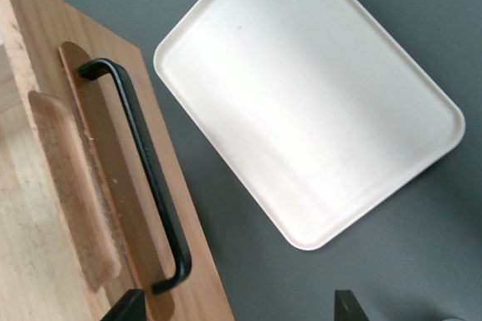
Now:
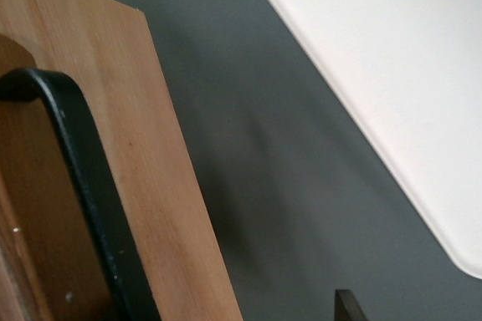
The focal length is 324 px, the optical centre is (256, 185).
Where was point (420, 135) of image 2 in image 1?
[255, 156]
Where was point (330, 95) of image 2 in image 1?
[199, 133]
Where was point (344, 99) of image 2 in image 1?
[207, 135]
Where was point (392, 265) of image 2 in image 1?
[251, 248]
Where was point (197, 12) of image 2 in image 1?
hidden
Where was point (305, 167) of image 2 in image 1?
[187, 184]
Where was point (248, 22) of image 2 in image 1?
hidden
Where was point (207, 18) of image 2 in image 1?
hidden
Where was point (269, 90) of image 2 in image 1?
hidden
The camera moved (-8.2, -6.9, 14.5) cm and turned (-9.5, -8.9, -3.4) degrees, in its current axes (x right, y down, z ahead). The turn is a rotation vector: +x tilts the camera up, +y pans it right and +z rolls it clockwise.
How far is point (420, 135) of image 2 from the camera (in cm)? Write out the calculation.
Match in image 1: (255, 156)
Lens distortion: small
Corrected for the turn = (255, 156) rotated by (9.5, 8.9, 3.4) degrees = (310, 101)
Disparity in x = 310 − 420 = -110 px
Pixels from centre = 310 − 256 = 54 px
Depth = (focal length × move right − pixels from centre × move ahead) / disparity = (324 × (-8.2) − 54 × 14.5) / (-110) = (-2656.8 − 783) / (-110) = -3439.8 / (-110) = 31.3 cm
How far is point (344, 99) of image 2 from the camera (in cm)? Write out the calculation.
Match in image 1: (207, 135)
Lens distortion: small
Corrected for the turn = (207, 135) rotated by (9.5, 8.9, 3.4) degrees = (262, 77)
Disparity in x = 262 − 344 = -82 px
Pixels from centre = 262 − 256 = 6 px
Depth = (focal length × move right − pixels from centre × move ahead) / disparity = (324 × (-8.2) − 6 × 14.5) / (-82) = (-2656.8 − 87) / (-82) = -2743.8 / (-82) = 33.5 cm
